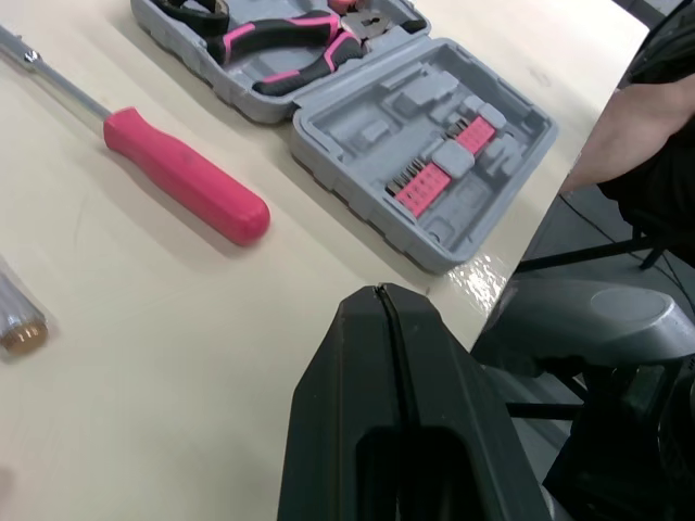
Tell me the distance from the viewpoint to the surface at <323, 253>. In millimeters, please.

211 mm

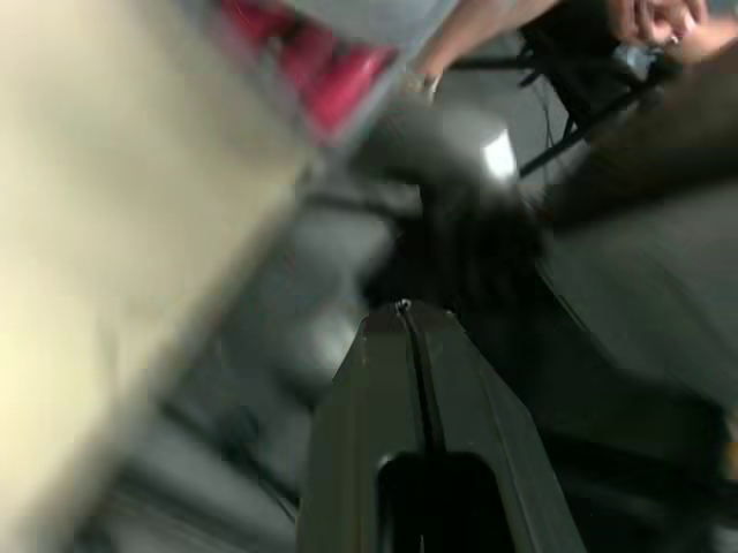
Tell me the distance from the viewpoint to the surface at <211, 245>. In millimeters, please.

193 mm

